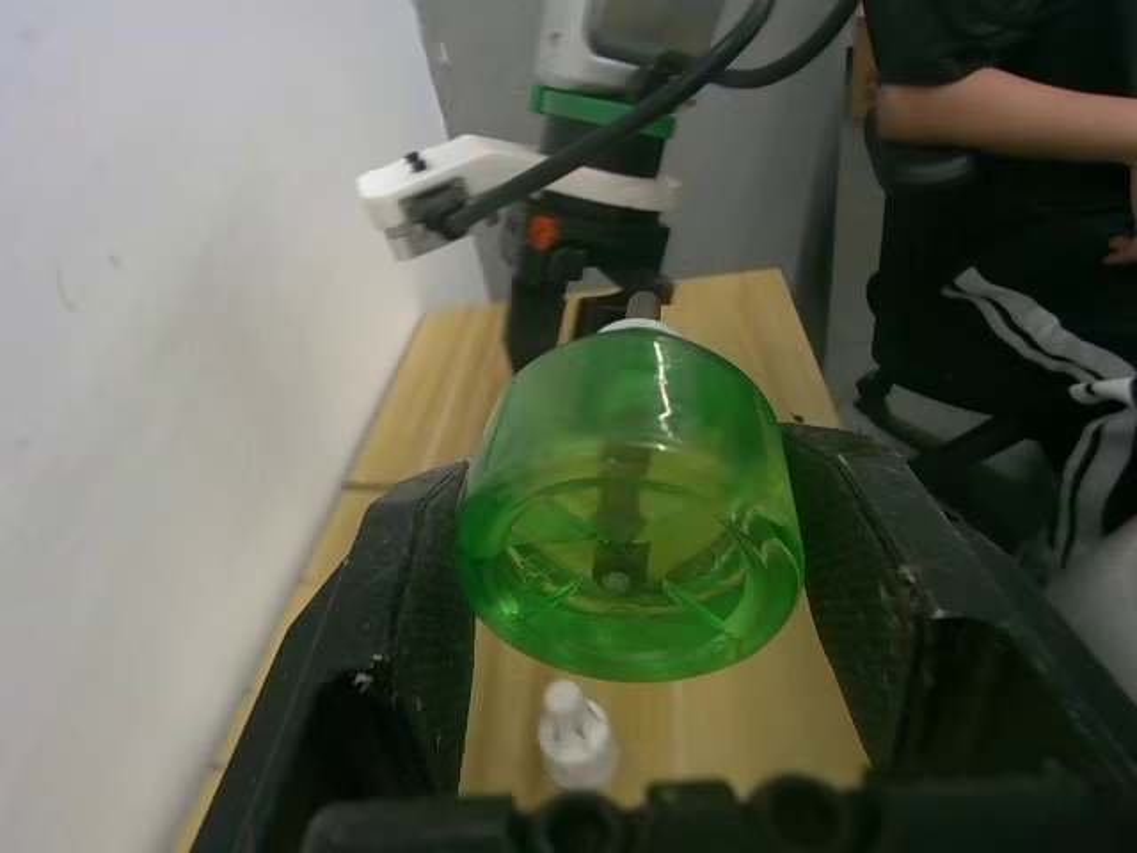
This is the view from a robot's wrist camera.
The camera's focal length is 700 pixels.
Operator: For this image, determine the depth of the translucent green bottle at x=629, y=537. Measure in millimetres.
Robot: 84mm
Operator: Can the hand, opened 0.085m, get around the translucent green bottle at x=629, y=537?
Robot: yes
